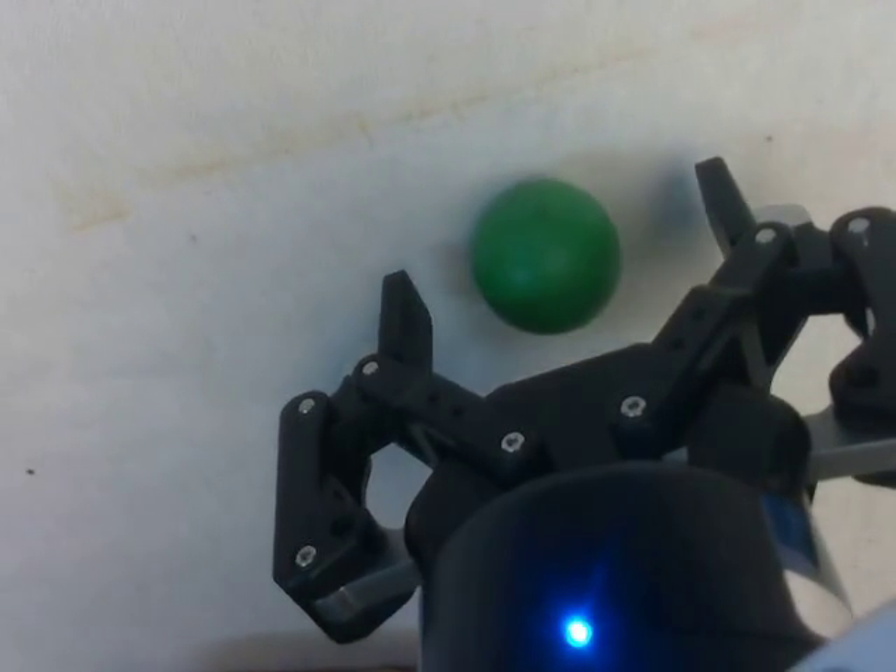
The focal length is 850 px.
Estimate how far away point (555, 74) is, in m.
0.226
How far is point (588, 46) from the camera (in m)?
0.222
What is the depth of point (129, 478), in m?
0.312
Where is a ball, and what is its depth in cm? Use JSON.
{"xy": [545, 255], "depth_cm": 21.7}
